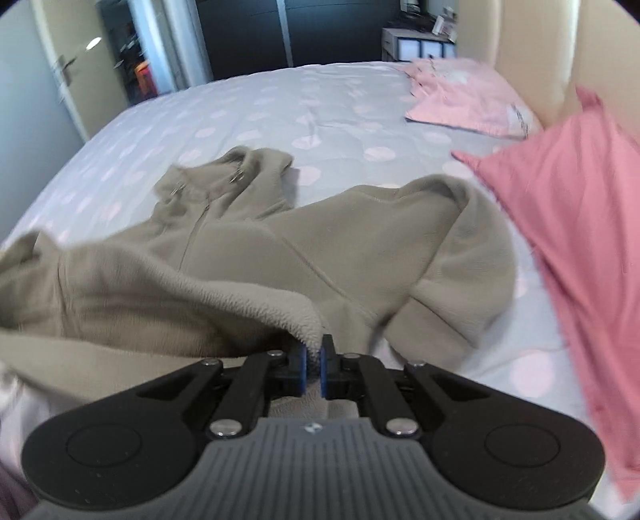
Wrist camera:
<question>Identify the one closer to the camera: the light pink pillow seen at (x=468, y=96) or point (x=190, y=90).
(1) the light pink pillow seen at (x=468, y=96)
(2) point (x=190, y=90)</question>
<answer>(1)</answer>
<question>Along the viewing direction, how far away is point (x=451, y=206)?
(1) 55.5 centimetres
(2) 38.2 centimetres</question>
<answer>(2)</answer>
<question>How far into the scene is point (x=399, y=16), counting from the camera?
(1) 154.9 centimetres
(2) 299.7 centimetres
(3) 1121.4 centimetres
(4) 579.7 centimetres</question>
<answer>(1)</answer>
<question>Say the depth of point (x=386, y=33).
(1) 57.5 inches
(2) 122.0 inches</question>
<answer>(1)</answer>
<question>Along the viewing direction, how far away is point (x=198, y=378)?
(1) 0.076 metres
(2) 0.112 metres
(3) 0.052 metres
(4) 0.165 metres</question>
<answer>(1)</answer>
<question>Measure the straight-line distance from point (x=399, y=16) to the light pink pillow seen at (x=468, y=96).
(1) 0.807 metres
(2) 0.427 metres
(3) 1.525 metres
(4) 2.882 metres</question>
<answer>(3)</answer>
